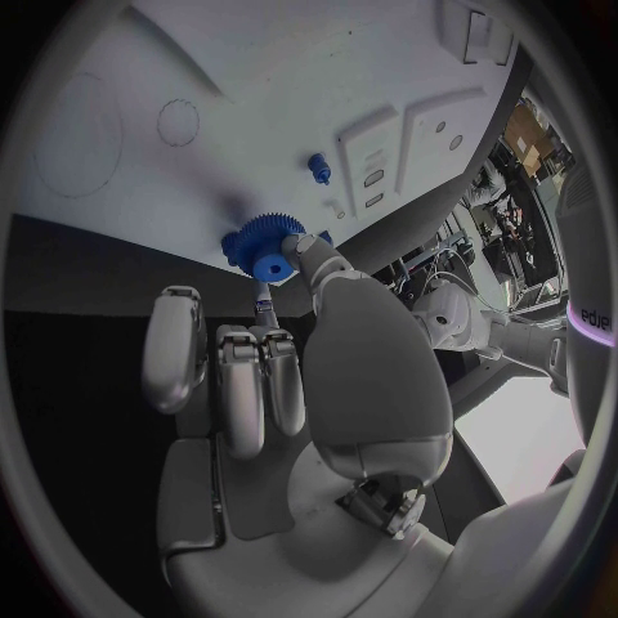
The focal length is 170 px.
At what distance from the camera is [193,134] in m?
0.064

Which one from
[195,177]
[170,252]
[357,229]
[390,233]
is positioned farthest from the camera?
[390,233]

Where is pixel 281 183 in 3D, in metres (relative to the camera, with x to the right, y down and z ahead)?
(-0.018, -0.081, 0.126)

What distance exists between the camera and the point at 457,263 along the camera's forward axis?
3.913ft

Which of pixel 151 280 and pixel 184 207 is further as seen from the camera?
pixel 151 280

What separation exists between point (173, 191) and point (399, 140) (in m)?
0.190

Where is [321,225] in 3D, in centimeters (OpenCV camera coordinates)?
(2.1, -8.3, 20.7)

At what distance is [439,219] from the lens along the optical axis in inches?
14.98

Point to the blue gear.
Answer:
(264, 243)

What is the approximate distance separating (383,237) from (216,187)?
0.338m

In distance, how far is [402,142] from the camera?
0.395ft

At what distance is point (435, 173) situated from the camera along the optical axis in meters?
0.172

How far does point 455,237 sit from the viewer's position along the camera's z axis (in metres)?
1.020

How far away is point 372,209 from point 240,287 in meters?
0.213

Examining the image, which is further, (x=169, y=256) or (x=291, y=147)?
(x=169, y=256)

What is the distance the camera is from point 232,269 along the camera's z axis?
7.83 inches

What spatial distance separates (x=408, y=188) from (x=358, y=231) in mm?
95

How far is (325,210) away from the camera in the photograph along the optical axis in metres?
0.182
